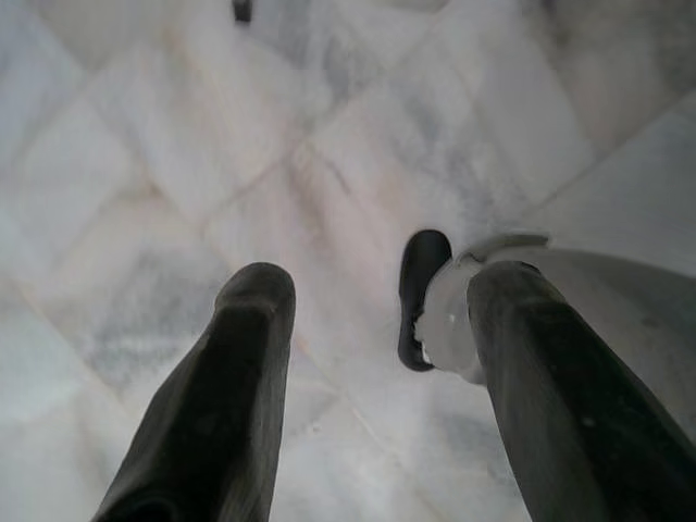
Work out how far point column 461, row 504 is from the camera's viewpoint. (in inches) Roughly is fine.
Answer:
Estimated at 24 in.
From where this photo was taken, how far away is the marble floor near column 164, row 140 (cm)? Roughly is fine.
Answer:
Around 63 cm.
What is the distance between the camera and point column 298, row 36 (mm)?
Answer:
623 mm from the camera.
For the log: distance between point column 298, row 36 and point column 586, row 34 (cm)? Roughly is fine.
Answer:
approx 41 cm
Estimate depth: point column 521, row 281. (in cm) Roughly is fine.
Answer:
It's roughly 9 cm from the lens.
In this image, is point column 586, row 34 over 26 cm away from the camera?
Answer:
Yes
